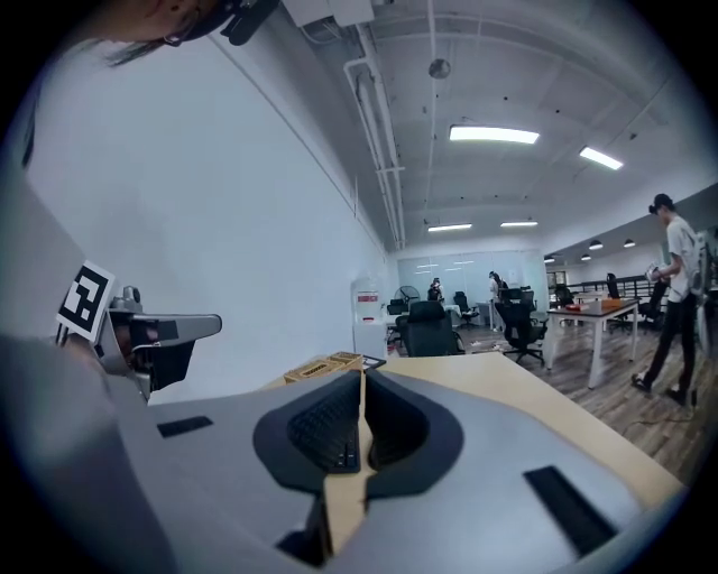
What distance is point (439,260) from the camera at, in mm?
Approximately 4796 millimeters.
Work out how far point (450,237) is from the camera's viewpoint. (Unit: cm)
Approximately 469 centimeters.
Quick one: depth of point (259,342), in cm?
Approximately 60 centimeters.
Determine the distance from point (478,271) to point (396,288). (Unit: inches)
Approximately 101 inches.
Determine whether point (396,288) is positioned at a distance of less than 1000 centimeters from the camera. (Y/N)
Y.
